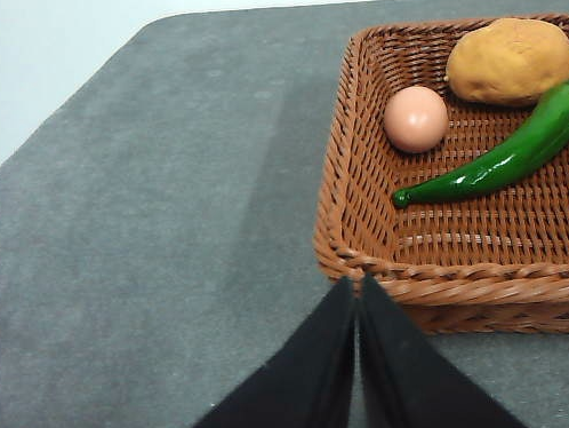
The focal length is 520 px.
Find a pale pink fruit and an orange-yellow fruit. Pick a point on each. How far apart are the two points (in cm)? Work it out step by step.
Pale pink fruit: at (417, 118), depth ≈ 33.7 cm
Orange-yellow fruit: at (511, 61), depth ≈ 36.3 cm
Difference across the image ≈ 8.0 cm
Depth difference = 36.3 - 33.7 = 2.6 cm
Straight-line distance = √(difference across the image² + depth difference²) = √(8.0² + 2.6²) = 8.4 cm
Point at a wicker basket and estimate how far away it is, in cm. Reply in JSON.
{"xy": [360, 164], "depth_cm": 28.6}
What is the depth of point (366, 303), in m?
0.106
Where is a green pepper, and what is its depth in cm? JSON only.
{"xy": [504, 159], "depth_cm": 31.0}
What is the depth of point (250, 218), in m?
0.333
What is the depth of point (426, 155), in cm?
35.8
